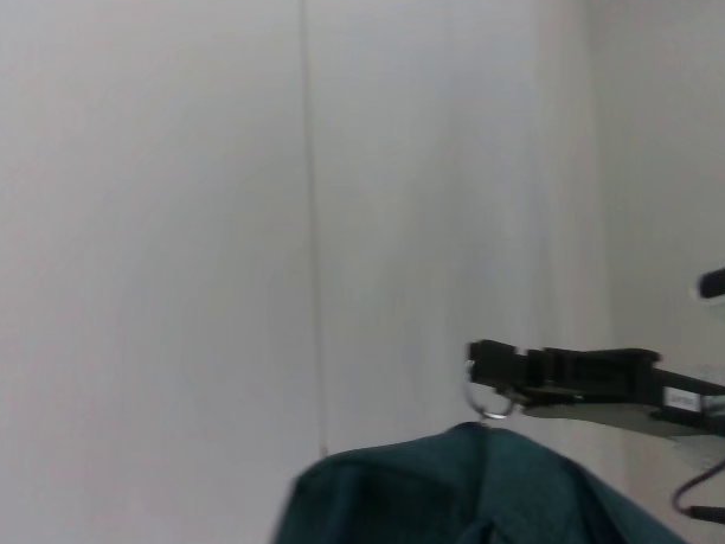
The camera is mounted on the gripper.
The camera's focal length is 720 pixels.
> If you measured from the camera, would the point at (386,263) or the point at (637,286) be closer?
the point at (386,263)
> If you measured from the camera, would the point at (427,370) or the point at (72,513) be closer?
the point at (72,513)
> If you measured from the camera, would the point at (185,98) or the point at (607,165) be closer?
the point at (185,98)
